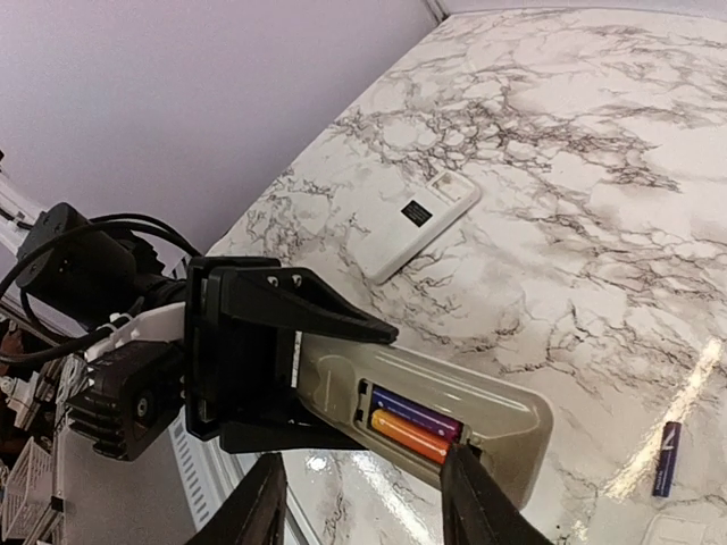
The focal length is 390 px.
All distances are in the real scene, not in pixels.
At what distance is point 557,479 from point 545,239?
0.593 ft

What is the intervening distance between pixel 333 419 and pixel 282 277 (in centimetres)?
7.4

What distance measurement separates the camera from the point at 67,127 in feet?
1.611

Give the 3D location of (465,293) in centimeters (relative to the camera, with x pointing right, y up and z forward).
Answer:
(8.8, -1.9, 30.3)

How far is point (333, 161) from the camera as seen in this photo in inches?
21.97

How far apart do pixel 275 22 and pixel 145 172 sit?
0.351 metres

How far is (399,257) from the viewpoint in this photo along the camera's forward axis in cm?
35.0

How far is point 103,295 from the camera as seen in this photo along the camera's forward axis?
0.193m

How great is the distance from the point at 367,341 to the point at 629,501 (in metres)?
0.178

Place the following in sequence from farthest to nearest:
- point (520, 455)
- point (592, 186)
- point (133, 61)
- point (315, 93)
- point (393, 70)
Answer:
point (315, 93)
point (393, 70)
point (133, 61)
point (592, 186)
point (520, 455)

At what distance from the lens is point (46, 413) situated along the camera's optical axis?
908mm

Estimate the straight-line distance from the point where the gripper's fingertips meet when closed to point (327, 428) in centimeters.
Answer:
8.9

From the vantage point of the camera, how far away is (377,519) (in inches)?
9.23

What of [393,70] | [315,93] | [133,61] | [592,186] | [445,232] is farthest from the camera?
[315,93]

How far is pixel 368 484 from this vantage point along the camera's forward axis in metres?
0.255

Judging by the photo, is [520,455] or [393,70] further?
[393,70]

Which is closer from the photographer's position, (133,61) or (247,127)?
(133,61)

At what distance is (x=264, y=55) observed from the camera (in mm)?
615

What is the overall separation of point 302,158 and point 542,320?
0.489 meters

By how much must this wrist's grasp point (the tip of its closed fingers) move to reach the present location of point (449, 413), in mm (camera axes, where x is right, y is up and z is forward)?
(31, 1, 34)

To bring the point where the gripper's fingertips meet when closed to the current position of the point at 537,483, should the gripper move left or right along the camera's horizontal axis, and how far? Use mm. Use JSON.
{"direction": "right", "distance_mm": 107}

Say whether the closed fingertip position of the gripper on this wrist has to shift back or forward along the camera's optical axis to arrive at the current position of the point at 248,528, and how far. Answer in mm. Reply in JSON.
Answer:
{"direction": "back", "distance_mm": 34}

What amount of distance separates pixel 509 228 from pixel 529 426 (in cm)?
23.3

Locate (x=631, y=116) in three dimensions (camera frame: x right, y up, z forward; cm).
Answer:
(26.5, 14.7, 29.1)

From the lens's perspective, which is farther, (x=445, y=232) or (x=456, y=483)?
(x=445, y=232)

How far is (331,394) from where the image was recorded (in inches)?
6.79

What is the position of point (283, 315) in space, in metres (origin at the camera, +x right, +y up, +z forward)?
(-0.032, -0.020, 0.172)
